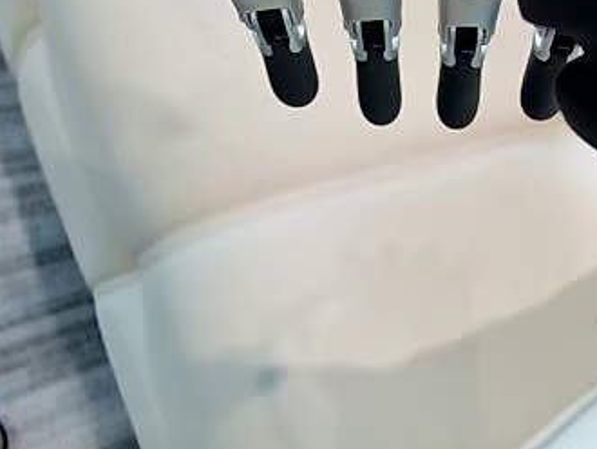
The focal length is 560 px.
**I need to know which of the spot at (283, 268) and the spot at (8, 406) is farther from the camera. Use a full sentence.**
Comparing the spot at (8, 406) and the spot at (283, 268), the more distant object is the spot at (8, 406).

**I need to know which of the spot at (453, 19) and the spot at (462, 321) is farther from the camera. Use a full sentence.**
Comparing the spot at (462, 321) and the spot at (453, 19), the more distant object is the spot at (462, 321).

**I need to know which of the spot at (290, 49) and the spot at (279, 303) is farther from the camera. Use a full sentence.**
Comparing the spot at (279, 303) and the spot at (290, 49), the more distant object is the spot at (279, 303).

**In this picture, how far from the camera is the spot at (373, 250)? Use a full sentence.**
Relative to the camera, the spot at (373, 250) sits at a depth of 11.5 inches.

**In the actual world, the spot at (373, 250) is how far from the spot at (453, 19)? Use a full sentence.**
The spot at (453, 19) lies at a distance from the spot at (373, 250) of about 6.2 inches.

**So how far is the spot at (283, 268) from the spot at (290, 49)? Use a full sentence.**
Measured in 3D, the distance from the spot at (283, 268) to the spot at (290, 49) is 5.4 inches.

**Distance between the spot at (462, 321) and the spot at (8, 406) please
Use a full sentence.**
Measured point to point, the spot at (462, 321) and the spot at (8, 406) are 18.3 inches apart.

